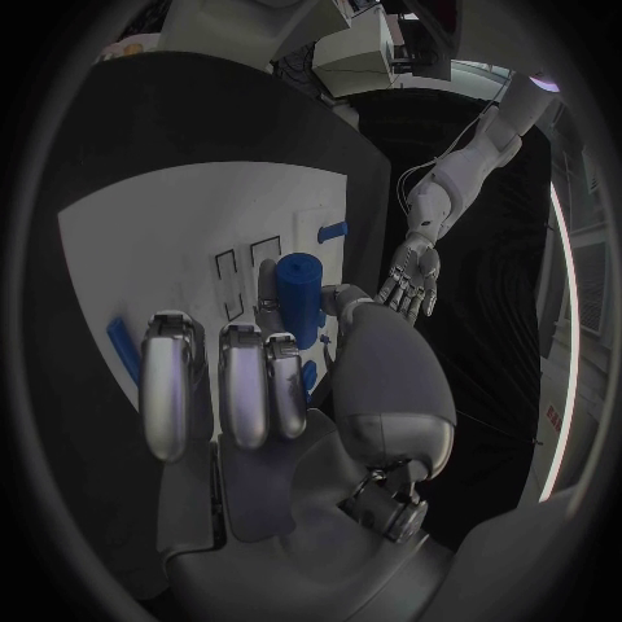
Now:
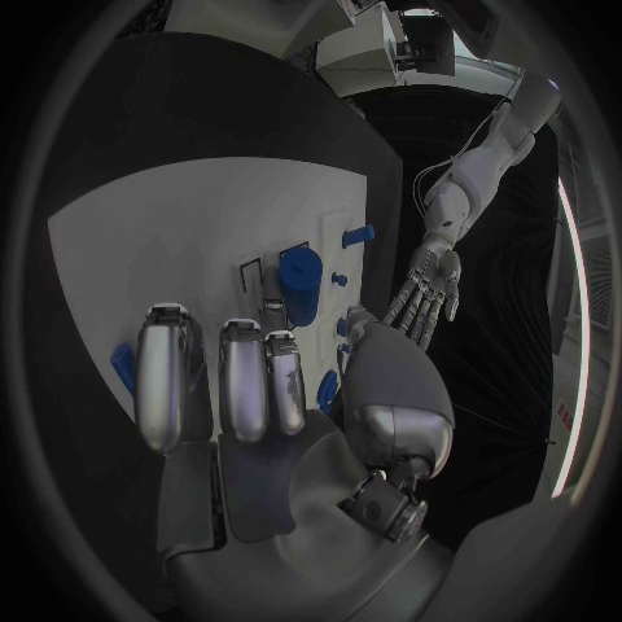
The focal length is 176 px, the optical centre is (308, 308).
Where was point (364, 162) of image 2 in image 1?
[345, 162]
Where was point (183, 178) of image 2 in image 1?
[169, 180]
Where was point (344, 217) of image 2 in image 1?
[319, 213]
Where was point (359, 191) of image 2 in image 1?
[338, 190]
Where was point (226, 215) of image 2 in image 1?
[205, 212]
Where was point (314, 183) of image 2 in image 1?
[289, 182]
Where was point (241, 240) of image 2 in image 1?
[218, 233]
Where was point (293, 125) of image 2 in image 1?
[270, 129]
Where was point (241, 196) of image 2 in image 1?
[219, 195]
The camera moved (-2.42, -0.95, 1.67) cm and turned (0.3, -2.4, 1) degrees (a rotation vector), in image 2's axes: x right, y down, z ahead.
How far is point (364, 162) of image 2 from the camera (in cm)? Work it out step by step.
Same point in image 1: (345, 162)
Lens distortion: too large to triangulate
Estimated depth ≈ 27.9 cm
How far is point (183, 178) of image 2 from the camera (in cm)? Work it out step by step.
Same point in image 1: (169, 180)
Lens distortion: too large to triangulate
Estimated depth ≈ 8.7 cm
